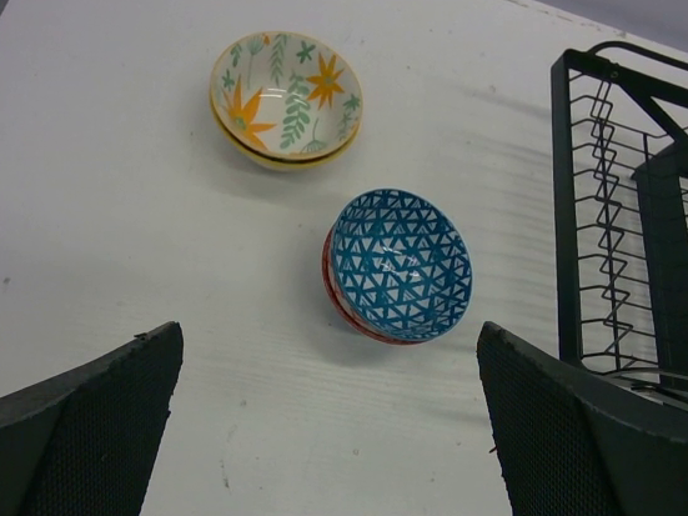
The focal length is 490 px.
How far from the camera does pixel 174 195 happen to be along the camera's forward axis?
1.326 ft

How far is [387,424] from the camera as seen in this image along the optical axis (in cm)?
37.9

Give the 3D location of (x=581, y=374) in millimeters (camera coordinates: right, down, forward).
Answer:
(50, 24, 100)

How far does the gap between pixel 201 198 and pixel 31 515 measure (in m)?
0.35

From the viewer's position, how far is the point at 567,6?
629 millimetres

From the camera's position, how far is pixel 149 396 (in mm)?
124

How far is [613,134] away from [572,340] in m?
0.34

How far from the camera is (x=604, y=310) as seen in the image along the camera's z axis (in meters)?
0.47

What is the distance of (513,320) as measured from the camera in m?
0.44

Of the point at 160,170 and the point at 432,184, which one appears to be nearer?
the point at 160,170

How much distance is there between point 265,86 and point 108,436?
37.7 cm

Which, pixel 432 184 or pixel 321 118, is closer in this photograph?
pixel 321 118

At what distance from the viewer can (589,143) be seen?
0.53m

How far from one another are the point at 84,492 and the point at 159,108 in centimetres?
39.4

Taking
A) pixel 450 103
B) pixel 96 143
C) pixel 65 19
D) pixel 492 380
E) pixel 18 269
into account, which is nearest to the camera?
pixel 492 380

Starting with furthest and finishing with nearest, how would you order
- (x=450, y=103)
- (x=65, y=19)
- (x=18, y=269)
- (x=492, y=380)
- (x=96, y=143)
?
1. (x=450, y=103)
2. (x=65, y=19)
3. (x=96, y=143)
4. (x=18, y=269)
5. (x=492, y=380)

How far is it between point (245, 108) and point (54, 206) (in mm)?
171

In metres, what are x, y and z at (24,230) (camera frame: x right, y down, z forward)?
(-0.240, -0.021, 0.366)

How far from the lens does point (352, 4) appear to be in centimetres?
52.8

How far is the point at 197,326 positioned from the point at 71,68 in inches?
9.95

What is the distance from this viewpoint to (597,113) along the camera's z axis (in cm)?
54.4

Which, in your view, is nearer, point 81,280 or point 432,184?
point 81,280

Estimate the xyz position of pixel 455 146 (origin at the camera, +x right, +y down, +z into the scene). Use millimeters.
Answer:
(112, -112, 494)
